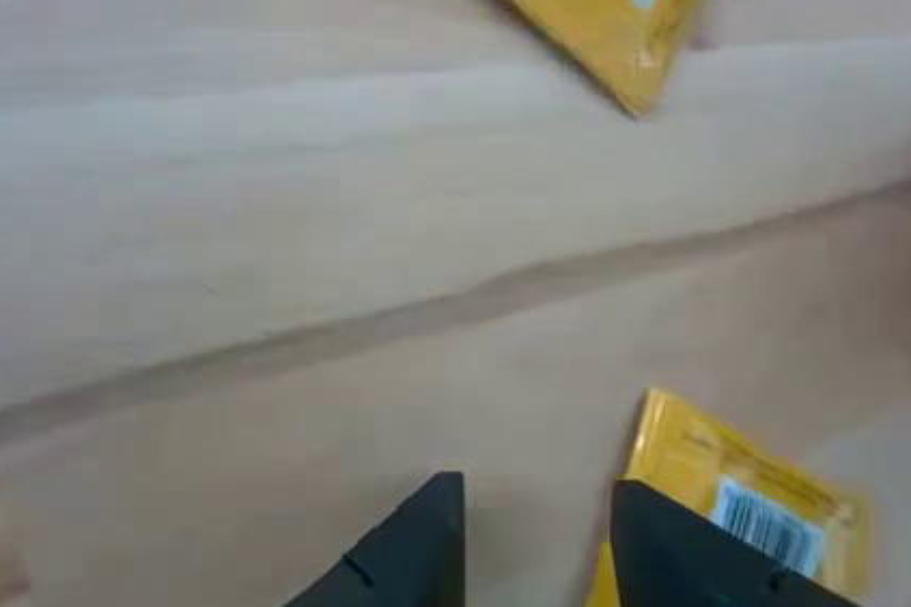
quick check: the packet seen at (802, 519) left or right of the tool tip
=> right
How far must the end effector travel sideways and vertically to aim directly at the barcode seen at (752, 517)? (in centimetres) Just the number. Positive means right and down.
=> +4.2, +1.6
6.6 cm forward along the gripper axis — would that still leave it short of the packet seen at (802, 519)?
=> no
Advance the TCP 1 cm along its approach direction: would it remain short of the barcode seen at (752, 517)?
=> yes
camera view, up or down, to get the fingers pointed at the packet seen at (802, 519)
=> down
